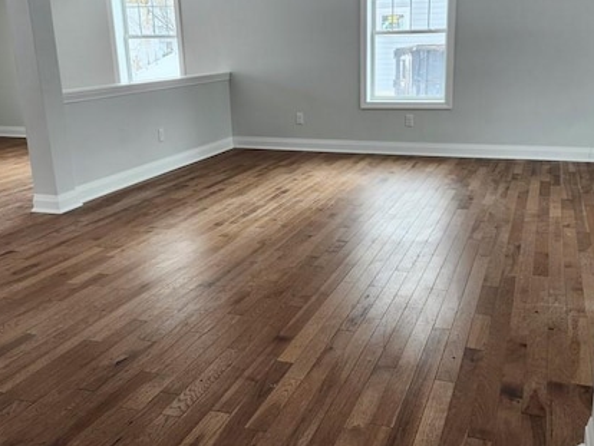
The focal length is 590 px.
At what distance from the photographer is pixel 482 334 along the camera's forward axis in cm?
256

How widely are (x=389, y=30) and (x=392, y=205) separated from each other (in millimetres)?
2628

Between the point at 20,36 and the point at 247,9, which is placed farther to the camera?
the point at 247,9

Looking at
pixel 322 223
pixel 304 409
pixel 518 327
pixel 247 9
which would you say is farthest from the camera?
pixel 247 9

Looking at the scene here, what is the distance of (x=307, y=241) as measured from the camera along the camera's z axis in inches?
152

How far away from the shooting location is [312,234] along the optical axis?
4013 millimetres

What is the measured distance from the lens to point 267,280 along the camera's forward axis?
324 cm

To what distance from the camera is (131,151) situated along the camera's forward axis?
565cm

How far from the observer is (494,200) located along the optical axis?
4.71 metres

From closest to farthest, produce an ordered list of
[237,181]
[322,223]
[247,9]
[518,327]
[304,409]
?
[304,409] → [518,327] → [322,223] → [237,181] → [247,9]

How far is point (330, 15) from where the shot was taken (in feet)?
21.4

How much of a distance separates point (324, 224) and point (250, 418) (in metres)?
2.30

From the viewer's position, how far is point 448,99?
6312 millimetres

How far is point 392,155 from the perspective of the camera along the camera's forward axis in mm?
6618

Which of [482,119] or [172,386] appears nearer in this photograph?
[172,386]

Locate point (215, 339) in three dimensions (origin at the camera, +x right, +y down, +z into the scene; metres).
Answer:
(-0.35, 0.50, 2.61)

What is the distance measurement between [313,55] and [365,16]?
0.74m

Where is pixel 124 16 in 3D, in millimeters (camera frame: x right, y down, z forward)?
(-2225, -2666, 7557)

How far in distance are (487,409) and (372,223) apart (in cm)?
227

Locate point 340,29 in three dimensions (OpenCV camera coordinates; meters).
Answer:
(0.49, -2.17, 6.51)

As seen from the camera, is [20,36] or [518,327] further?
[20,36]

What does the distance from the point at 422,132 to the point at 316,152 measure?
1.26m

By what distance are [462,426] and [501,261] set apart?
63.9 inches
